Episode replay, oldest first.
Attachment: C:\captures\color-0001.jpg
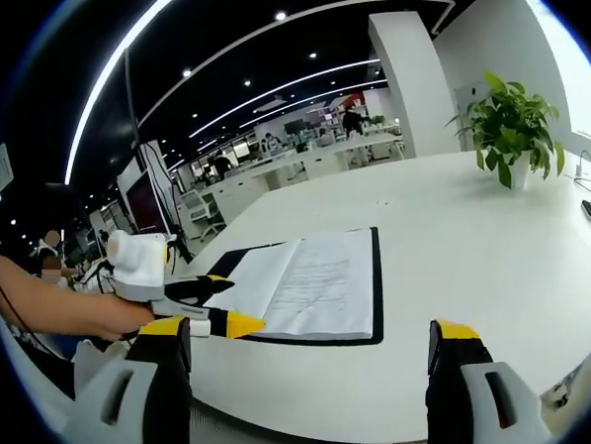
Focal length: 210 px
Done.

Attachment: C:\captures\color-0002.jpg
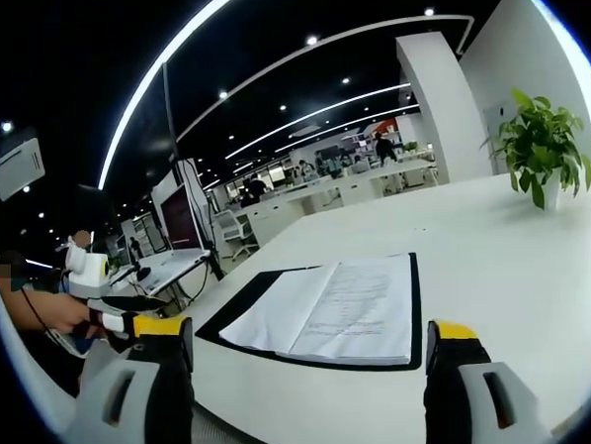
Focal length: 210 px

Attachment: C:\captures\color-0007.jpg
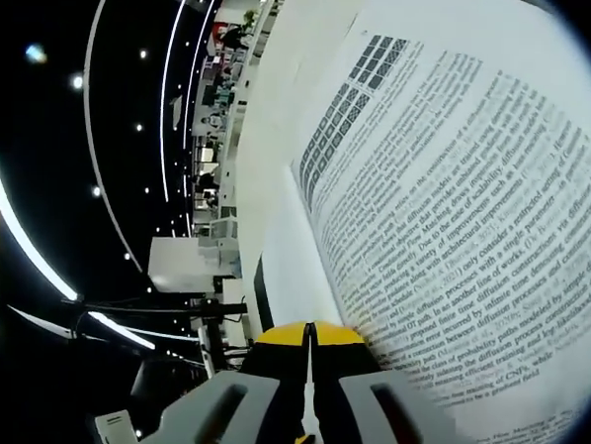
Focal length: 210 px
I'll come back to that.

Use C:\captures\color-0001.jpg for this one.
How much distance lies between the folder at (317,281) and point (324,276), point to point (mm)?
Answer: 18 millimeters
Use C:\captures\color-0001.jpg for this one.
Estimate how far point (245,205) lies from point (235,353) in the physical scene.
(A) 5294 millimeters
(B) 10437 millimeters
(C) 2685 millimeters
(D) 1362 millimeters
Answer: C
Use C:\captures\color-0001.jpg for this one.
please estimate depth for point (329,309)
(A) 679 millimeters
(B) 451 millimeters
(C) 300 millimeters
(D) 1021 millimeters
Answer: C
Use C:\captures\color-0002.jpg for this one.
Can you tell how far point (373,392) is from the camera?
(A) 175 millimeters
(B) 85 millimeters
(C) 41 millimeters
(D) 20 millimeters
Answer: A
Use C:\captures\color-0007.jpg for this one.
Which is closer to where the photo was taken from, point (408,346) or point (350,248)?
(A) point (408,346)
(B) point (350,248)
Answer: A
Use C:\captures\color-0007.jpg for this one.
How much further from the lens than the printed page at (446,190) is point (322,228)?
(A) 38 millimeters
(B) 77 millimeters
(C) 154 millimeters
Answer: B
